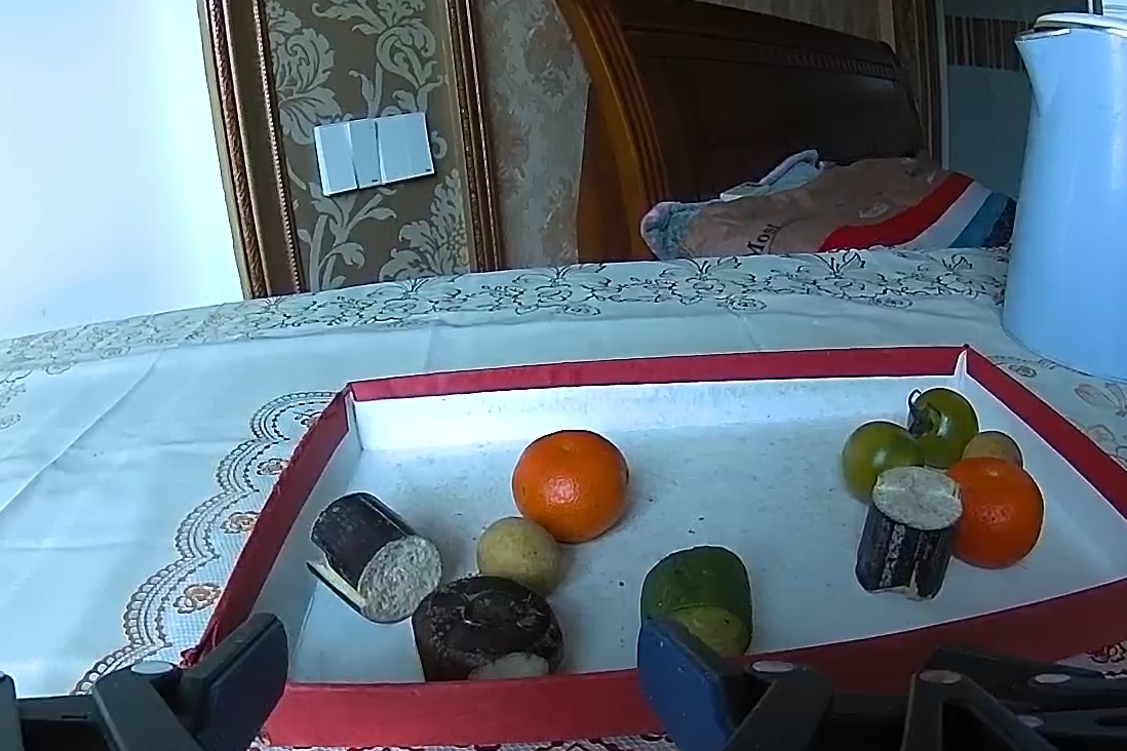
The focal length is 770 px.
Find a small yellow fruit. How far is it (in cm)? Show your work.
Pixel: (519, 553)
Opposite edges: (479, 538), (562, 565)
Apparent size = √((562 - 479)² + (565 - 538)²) = 87 px
Real size ≈ 2.8 cm
Distance = focal length · real size / apparent size = 770 · 2.8 / 87 = 24.8 cm
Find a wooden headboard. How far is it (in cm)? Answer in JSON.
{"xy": [730, 110], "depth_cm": 134.9}
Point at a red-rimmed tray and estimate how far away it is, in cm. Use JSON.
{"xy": [473, 710], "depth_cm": 18.4}
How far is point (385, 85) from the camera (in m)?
0.929
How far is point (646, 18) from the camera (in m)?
1.200
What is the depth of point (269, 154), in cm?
84.4
